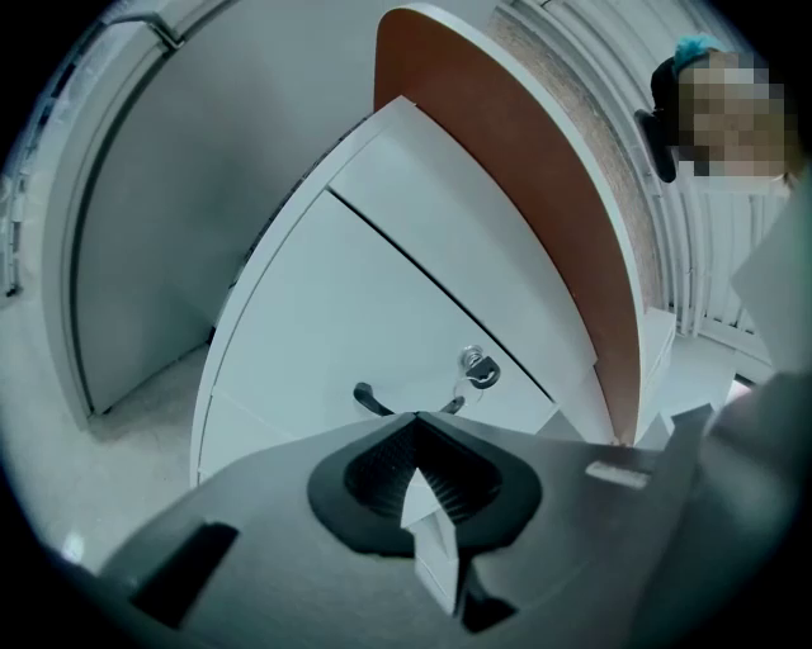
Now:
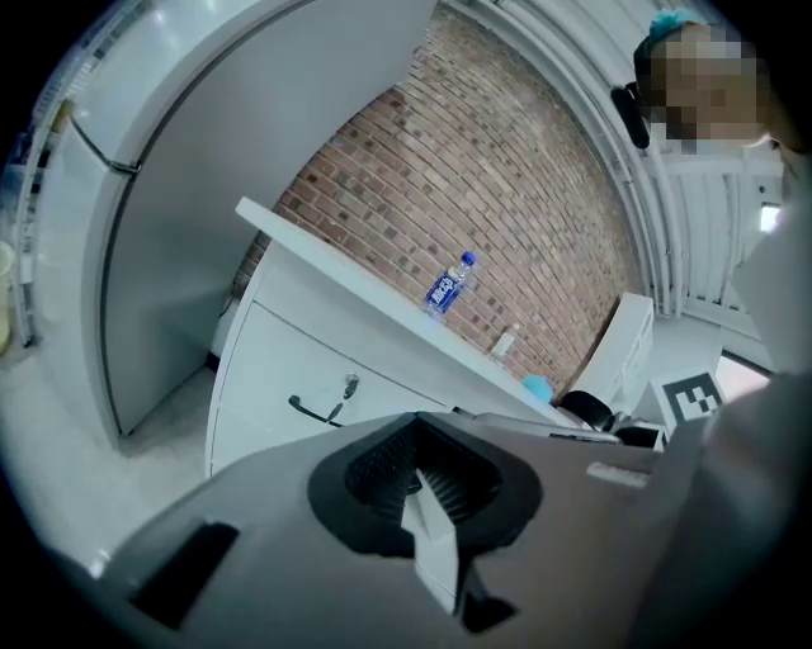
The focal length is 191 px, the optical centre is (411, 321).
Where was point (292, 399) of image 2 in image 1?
[362, 393]
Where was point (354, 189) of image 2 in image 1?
hidden
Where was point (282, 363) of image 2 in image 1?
[357, 319]
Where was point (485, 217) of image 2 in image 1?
hidden
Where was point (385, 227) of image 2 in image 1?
hidden
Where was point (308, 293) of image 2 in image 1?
[442, 193]
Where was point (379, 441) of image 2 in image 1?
on the gripper
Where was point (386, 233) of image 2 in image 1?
hidden
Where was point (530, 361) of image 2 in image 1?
hidden
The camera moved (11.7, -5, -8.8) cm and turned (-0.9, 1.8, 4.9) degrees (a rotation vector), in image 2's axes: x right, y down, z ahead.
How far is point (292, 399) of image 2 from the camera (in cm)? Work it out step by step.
Same point in image 1: (362, 393)
Lens distortion: too large to triangulate
Estimated depth ~ 20.9 cm
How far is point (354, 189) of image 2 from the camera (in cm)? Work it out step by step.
Same point in image 1: hidden, so can't triangulate
Estimated depth ~ 60.7 cm
